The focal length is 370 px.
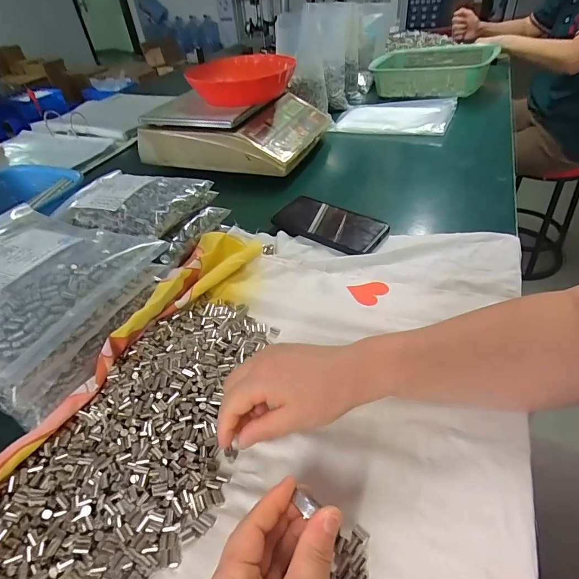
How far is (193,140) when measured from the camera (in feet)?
2.209

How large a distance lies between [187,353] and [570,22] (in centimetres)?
140.1

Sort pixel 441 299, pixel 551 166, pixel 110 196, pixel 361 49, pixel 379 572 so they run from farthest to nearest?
1. pixel 551 166
2. pixel 361 49
3. pixel 110 196
4. pixel 441 299
5. pixel 379 572

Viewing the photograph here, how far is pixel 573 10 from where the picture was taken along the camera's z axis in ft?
3.474

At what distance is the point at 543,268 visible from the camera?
4.890ft

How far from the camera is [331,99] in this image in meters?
0.929

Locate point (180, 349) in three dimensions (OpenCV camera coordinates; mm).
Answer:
(-110, 60, 377)

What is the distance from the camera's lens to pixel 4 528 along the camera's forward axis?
0.872ft

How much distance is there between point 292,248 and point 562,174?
1.197 meters

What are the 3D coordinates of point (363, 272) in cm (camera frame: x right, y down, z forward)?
(9.2, -2.1, 46.1)

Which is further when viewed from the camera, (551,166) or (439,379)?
(551,166)

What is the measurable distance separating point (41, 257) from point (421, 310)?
0.388m

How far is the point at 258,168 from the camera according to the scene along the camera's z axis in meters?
0.665

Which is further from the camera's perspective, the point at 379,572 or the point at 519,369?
the point at 519,369

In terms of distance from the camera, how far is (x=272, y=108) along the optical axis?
2.370 feet

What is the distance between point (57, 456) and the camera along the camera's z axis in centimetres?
29.7

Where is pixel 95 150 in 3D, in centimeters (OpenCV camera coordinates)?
(-46.2, -33.2, 88.6)

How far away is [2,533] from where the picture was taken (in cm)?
26.4

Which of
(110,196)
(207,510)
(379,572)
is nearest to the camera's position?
(379,572)

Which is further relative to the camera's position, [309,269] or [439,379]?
[309,269]

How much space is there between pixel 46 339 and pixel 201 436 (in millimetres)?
151

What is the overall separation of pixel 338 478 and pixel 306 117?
0.706 meters
